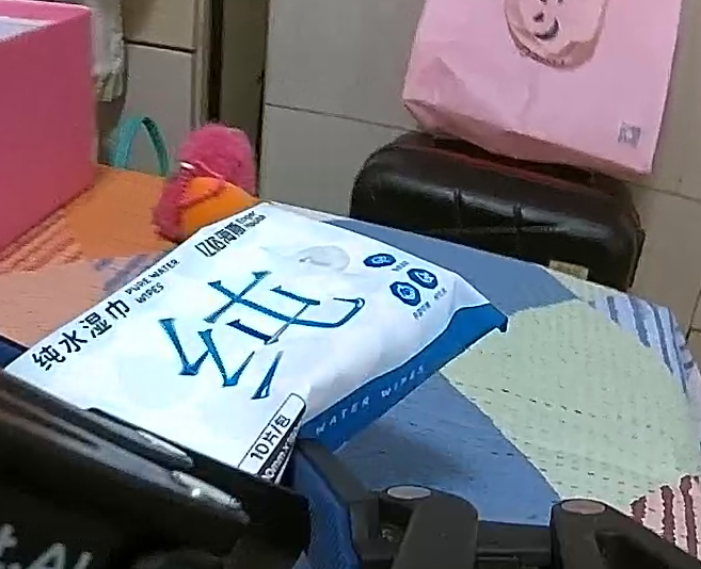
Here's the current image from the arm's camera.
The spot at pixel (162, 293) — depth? 16.8 centimetres
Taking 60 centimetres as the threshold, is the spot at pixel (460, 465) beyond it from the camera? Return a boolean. false
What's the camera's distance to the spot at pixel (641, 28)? 86.4 centimetres
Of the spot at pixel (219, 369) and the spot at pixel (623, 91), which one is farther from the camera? the spot at pixel (623, 91)
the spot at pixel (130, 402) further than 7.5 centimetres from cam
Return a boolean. true
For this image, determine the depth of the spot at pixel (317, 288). 17.2 centimetres
